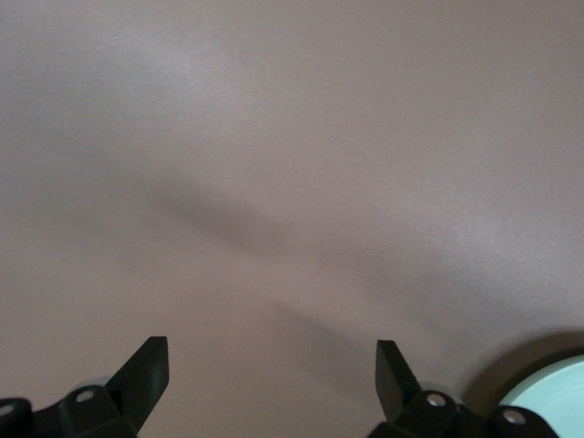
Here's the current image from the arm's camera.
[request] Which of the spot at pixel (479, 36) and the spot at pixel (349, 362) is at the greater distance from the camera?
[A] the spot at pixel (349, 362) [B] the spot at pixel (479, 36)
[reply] [A]
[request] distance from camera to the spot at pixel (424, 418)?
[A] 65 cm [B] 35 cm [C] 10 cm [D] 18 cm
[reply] [C]
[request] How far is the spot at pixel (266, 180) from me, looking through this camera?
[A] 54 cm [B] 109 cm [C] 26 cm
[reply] [C]
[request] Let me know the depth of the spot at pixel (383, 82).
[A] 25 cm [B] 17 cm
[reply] [A]
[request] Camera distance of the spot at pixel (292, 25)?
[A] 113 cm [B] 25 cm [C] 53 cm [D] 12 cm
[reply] [B]
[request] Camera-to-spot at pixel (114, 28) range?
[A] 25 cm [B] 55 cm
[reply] [A]
